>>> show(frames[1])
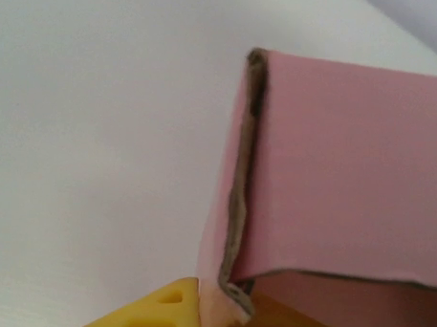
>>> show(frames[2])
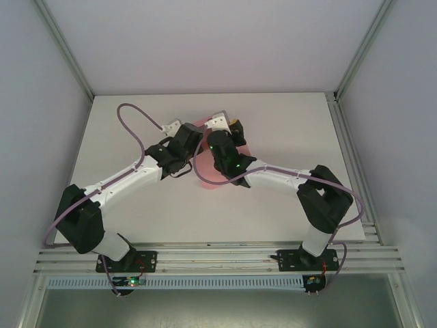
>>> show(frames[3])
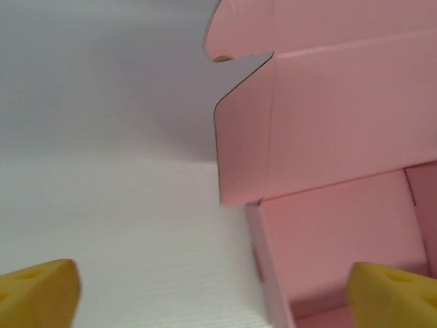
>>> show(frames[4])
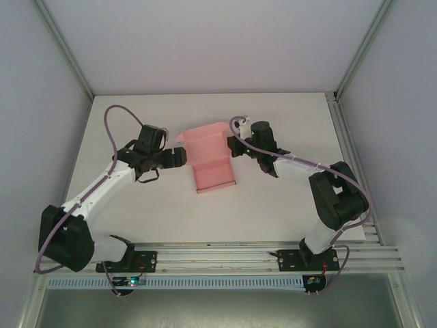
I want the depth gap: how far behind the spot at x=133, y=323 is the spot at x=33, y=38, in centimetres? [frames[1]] Roughly 18.1 centimeters
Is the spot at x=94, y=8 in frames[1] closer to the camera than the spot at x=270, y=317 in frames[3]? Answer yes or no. No
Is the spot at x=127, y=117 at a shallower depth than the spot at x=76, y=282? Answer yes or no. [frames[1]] No
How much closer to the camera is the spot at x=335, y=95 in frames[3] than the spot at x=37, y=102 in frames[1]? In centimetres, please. 9.5 centimeters
